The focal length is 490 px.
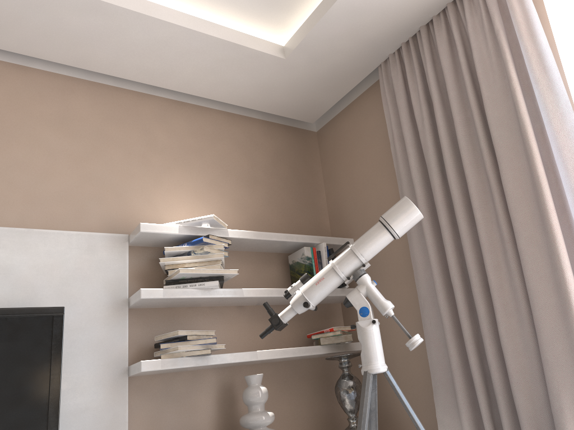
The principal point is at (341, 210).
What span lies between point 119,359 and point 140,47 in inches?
61.8

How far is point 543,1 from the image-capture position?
2.25 meters

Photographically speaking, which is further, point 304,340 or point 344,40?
point 304,340

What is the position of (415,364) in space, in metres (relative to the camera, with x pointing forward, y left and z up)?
(2.67, -0.40, -0.84)

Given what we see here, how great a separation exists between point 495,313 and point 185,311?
1577 mm

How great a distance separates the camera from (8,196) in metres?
2.32

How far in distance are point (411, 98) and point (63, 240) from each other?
191 cm

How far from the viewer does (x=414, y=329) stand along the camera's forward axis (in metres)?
2.70

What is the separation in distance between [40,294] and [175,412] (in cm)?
84

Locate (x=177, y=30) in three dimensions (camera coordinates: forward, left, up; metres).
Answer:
(2.49, 0.83, 0.91)

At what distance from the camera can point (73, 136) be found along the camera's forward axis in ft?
8.52

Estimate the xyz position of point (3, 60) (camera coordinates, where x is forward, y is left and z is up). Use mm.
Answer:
(2518, 1726, 767)

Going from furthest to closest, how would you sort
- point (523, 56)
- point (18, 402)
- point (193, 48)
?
1. point (193, 48)
2. point (523, 56)
3. point (18, 402)

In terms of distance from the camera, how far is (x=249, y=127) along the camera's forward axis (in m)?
3.31

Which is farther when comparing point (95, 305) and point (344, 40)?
point (344, 40)

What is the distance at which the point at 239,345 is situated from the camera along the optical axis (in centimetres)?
273

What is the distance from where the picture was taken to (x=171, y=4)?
8.40ft

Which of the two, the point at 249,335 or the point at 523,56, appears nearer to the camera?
the point at 523,56

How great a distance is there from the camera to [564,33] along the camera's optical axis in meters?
2.08

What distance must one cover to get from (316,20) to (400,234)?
1.30 meters

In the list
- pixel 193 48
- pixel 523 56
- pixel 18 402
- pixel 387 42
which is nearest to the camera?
pixel 18 402

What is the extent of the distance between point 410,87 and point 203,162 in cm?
131

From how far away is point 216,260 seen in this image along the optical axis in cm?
251
